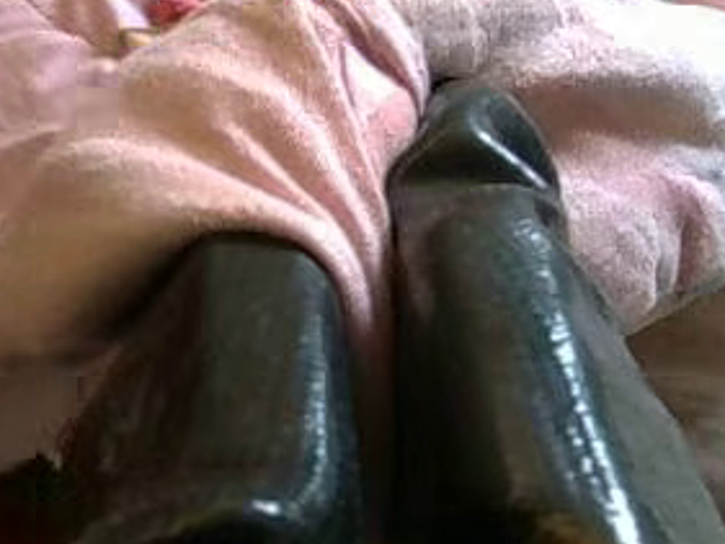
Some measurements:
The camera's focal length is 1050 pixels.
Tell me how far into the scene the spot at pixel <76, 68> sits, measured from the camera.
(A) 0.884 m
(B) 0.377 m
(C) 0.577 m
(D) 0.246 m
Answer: C
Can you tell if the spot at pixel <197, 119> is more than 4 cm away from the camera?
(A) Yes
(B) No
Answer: A
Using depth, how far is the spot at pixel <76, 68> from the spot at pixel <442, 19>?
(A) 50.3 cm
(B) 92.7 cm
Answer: A
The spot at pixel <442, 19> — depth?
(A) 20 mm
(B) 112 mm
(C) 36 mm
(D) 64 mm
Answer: B
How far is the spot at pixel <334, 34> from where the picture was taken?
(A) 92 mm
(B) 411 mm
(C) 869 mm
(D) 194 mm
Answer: A
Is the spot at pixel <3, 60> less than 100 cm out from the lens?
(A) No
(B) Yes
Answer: B
